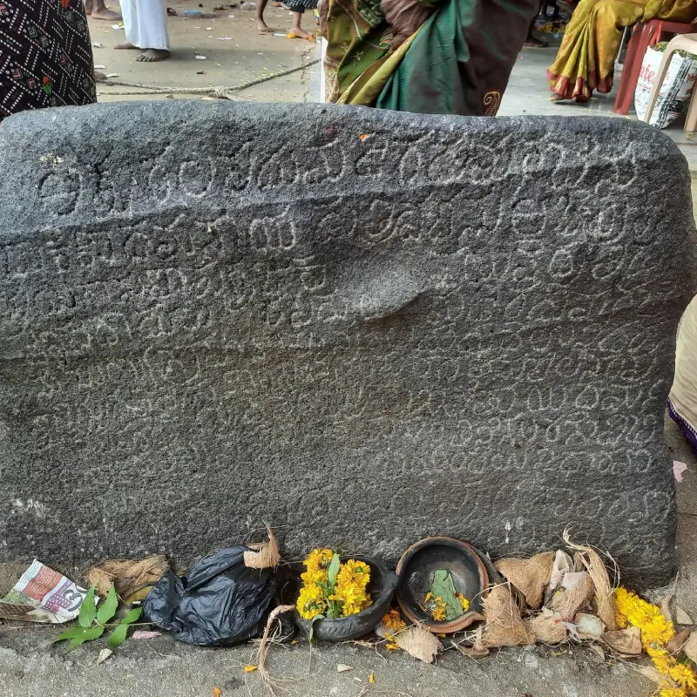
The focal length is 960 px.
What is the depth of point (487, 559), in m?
1.654
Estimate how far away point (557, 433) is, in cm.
158.5
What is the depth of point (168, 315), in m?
1.445
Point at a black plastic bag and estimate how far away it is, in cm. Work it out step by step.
Position in the image: (214, 600)
Edge pixels: (143, 612), (275, 590)
Size in the image = √((275 - 143)² + (612 - 590)²) = 134 px
Actual size ≈ 22.1 cm
Distance = focal length · actual size / size in the image = 960 · 22.1 / 134 = 158.3 cm
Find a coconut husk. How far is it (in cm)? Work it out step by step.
Position in the image: (598, 583)
Edge pixels: (566, 531), (616, 628)
Size in the image = √((616 - 566)² + (628 - 531)²) = 109 px
Actual size ≈ 18.3 cm
Distance = focal length · actual size / size in the image = 960 · 18.3 / 109 = 161.2 cm
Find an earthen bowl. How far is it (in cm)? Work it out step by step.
Position in the image: (422, 579)
Edge pixels: (397, 571), (486, 590)
Size in the image = √((486 - 397)² + (590 - 571)²) = 91 px
Actual size ≈ 15.7 cm
Distance = focal length · actual size / size in the image = 960 · 15.7 / 91 = 165.6 cm
